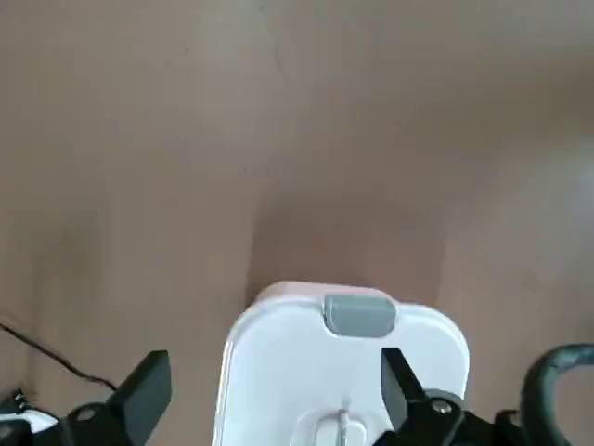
### For the tool to point directly at the lid at column 297, row 373, does it move up or down in the camera picture? Answer in JSON.
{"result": "down"}

### find the forward offset of the lid at column 297, row 373 from the fingertips along the approach axis
(Unit: cm) Answer in JSON.
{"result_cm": 15.6}

### If I wanted my jaws lined up with the lid at column 297, row 373, how far would I slide sideways? (Unit: cm) Answer in JSON. Positive means right.
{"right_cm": 0.7}

